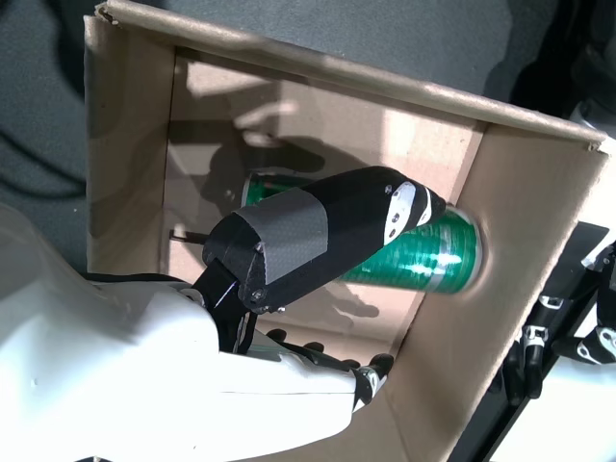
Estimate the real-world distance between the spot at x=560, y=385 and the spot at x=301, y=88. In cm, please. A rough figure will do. approx. 27 centimetres
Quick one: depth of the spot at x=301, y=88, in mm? approx. 206 millimetres
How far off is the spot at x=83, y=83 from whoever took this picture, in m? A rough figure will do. approx. 0.21 metres
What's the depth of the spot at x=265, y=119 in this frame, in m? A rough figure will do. approx. 0.21 metres
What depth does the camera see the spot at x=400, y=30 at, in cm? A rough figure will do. approx. 21 centimetres
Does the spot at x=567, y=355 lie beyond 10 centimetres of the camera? yes
